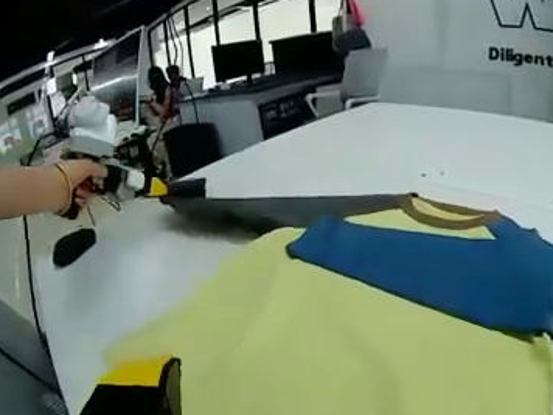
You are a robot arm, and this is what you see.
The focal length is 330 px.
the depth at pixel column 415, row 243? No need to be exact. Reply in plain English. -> The photo places pixel column 415, row 243 at a depth of 342 mm.
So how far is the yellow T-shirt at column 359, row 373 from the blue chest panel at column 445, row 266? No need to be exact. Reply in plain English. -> Straight-line distance, the yellow T-shirt at column 359, row 373 to the blue chest panel at column 445, row 266: 151 mm.
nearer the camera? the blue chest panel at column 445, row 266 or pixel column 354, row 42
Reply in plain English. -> Depth-wise, of the blue chest panel at column 445, row 266 and pixel column 354, row 42, the nearer is the blue chest panel at column 445, row 266.
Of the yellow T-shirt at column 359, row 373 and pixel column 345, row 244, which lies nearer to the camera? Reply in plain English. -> The nearer to the camera, of the yellow T-shirt at column 359, row 373 and pixel column 345, row 244, is the yellow T-shirt at column 359, row 373.
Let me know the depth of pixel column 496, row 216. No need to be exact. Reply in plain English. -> The distance from the camera to pixel column 496, row 216 is 346 mm.
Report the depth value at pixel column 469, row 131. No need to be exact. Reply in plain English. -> The camera is separated from pixel column 469, row 131 by 705 mm.
